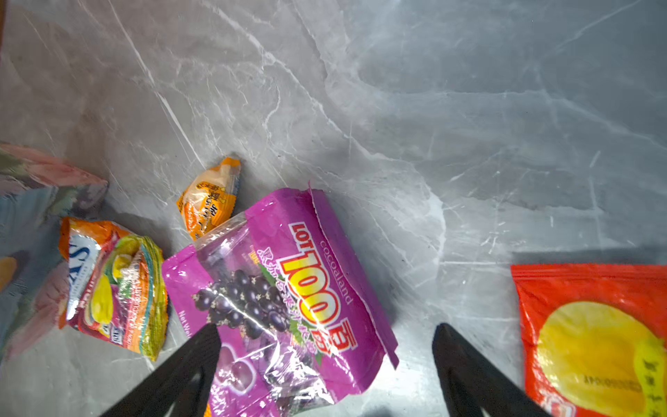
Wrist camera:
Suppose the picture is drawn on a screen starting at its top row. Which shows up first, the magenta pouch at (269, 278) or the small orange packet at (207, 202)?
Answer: the small orange packet
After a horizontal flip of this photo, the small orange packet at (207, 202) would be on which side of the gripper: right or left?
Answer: right
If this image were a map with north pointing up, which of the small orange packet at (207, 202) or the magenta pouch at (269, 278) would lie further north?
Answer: the small orange packet
